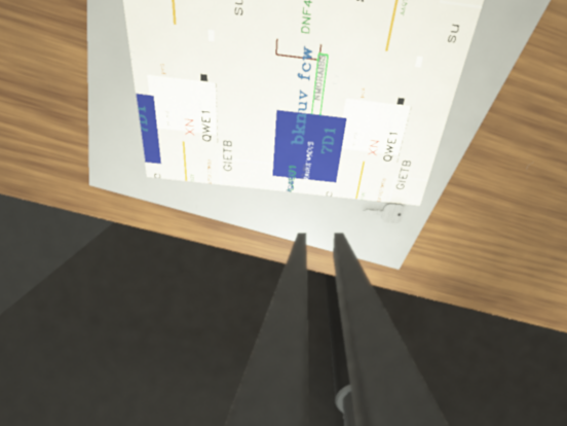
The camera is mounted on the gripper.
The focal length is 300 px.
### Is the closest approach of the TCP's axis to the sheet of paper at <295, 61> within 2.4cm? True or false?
False.

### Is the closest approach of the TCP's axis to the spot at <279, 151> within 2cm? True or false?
False.

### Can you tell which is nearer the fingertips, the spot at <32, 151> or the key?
The key.

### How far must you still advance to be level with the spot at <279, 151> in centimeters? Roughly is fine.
22cm.

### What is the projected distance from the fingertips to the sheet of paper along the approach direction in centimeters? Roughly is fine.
22cm.

